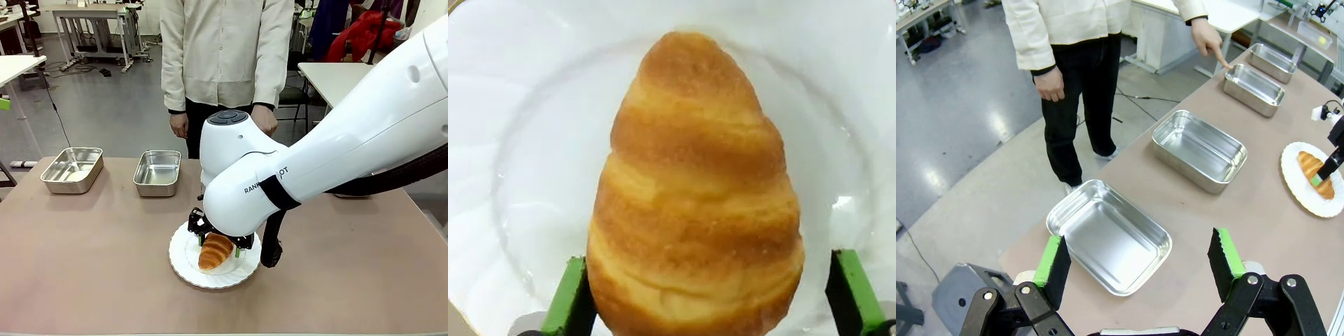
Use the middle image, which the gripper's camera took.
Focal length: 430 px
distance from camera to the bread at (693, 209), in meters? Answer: 0.107 m
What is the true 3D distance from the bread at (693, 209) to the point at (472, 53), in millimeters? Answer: 86 mm
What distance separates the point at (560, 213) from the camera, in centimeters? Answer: 15.2 cm
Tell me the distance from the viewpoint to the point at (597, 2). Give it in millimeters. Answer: 115 mm
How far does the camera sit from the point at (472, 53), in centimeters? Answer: 12.3 cm
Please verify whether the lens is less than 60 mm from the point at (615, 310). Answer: No
